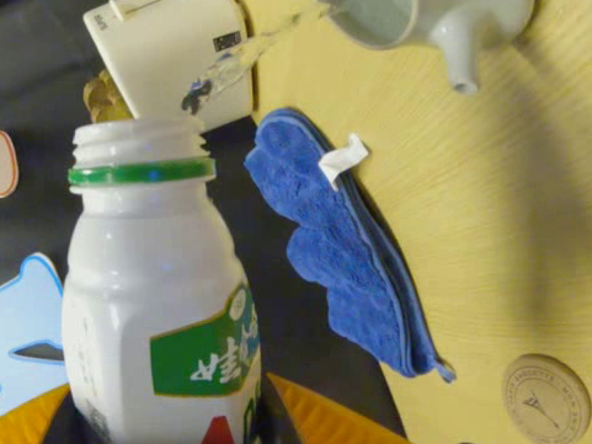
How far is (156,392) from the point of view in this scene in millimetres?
86

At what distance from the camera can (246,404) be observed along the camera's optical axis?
0.343 ft

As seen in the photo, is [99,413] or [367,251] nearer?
[99,413]

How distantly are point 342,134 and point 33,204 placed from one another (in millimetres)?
460

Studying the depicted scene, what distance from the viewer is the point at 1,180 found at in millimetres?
506

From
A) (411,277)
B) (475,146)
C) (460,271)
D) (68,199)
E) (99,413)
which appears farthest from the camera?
(68,199)

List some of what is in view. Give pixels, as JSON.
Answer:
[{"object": "coaster", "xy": [545, 401]}, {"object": "worktop", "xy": [558, 174]}, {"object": "water bottle", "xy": [164, 346]}]

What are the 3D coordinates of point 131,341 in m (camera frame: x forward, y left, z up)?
(0.082, 0.037, -0.032)

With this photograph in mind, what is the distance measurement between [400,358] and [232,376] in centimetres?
35.5

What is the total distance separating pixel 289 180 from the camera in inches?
17.66

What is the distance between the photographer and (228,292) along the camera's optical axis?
9.6 cm

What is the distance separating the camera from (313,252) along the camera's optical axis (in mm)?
459

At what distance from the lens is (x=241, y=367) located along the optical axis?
0.099m

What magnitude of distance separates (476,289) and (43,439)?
0.302 meters

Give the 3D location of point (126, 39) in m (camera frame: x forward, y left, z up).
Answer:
(0.343, 0.163, 0.220)

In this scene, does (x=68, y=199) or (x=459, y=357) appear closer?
(x=459, y=357)

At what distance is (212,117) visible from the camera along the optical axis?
51.8cm

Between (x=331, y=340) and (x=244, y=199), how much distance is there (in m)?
0.250
